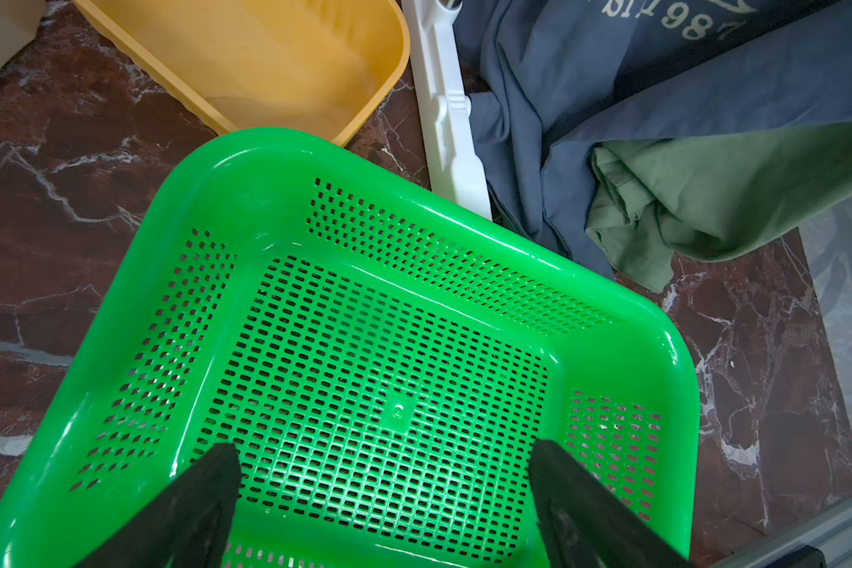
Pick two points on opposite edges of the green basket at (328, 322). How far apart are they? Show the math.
Real span ~ 36.8 cm
Edge pixels: (80, 348), (686, 348)
Span in pixels = 686 - 80 = 606 px
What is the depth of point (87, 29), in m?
0.253
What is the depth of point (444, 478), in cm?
27.5
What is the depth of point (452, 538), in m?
0.268
